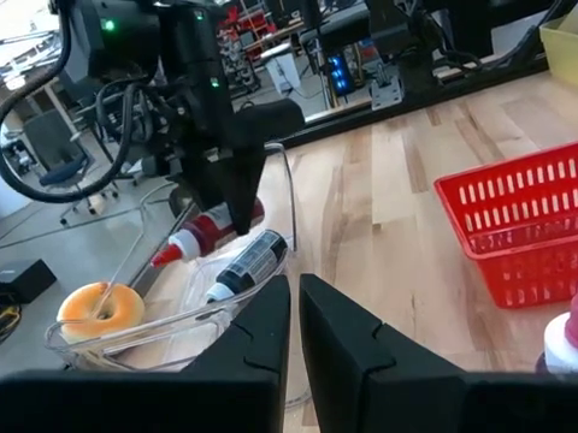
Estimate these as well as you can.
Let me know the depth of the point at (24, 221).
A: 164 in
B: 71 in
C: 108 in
A
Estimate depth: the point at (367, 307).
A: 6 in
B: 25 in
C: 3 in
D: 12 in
D
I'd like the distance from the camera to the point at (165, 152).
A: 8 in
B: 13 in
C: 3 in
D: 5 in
B
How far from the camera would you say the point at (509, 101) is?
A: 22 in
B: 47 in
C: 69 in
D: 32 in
A
